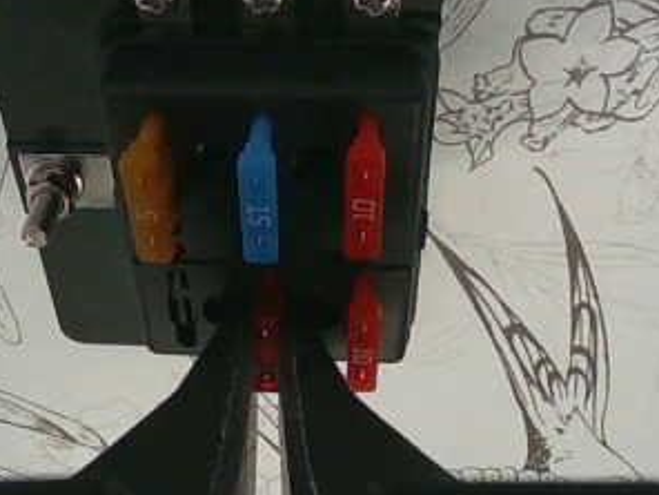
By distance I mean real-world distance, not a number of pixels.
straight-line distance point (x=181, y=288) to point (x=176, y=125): 3.2 cm
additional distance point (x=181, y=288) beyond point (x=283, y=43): 2.0 cm
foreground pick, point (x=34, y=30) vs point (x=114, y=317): Point (x=34, y=30)
